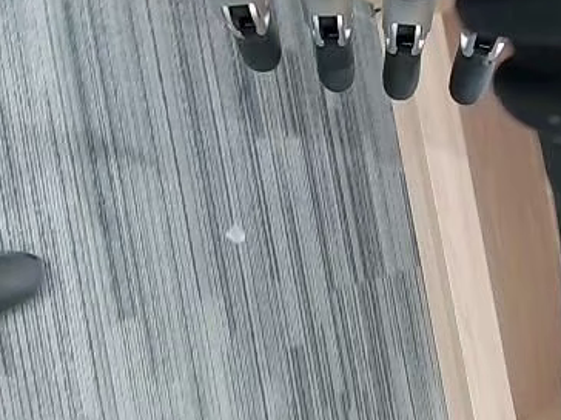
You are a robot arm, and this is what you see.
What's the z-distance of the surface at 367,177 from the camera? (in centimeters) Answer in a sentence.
It's 78.3 cm away.
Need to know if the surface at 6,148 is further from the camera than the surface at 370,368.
no
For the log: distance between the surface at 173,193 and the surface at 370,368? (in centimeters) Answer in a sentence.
The distance is about 40.7 cm.
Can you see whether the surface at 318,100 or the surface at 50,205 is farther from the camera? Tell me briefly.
The surface at 318,100.
